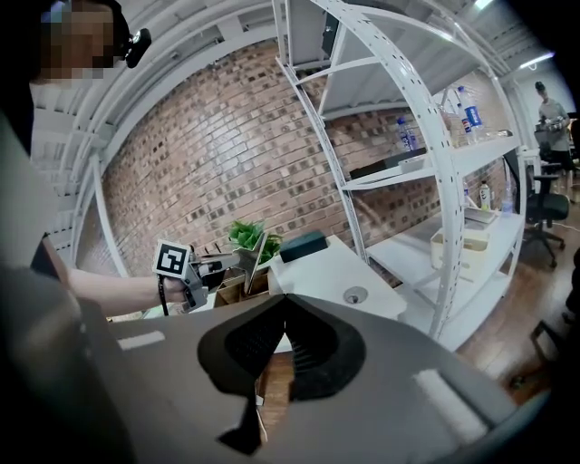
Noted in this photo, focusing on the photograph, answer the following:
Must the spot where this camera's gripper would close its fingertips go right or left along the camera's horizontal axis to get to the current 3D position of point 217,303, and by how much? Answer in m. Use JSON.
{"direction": "left", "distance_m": 0.210}

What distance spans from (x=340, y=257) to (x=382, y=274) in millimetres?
536

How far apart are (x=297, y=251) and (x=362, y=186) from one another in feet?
1.35

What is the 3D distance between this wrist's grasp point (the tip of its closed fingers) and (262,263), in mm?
434

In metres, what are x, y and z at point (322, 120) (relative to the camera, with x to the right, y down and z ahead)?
(0.180, -0.569, 0.608)

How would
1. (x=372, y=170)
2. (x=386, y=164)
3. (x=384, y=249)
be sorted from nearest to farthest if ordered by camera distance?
(x=386, y=164), (x=372, y=170), (x=384, y=249)

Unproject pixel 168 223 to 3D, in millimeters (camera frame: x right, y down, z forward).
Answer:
(-906, -32, 844)

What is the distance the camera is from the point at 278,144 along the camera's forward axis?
712mm

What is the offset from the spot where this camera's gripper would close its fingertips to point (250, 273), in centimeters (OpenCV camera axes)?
(-8.2, 5.4, 20.2)

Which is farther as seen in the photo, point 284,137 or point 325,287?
point 284,137

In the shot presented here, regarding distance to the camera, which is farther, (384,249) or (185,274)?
(384,249)

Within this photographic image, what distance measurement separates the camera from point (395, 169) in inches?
12.21

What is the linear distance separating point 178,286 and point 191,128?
1031 millimetres

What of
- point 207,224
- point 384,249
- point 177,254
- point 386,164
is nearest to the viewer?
point 177,254

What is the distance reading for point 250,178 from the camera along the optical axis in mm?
758

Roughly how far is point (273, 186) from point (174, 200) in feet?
2.39

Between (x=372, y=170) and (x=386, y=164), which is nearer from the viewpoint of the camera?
(x=386, y=164)

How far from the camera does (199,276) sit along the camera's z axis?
0.25m

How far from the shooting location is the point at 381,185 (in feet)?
1.17

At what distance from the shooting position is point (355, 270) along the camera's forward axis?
0.41 metres

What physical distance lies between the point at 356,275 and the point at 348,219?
412 millimetres

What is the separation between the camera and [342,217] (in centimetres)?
77.3

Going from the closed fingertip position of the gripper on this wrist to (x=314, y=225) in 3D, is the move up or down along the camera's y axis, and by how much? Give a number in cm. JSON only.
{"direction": "up", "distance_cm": 6.7}

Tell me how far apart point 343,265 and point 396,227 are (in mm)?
594

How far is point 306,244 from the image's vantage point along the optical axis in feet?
2.16

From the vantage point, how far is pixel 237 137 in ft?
2.33

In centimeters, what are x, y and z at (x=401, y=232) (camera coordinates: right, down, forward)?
(73.1, 3.1, 73.7)
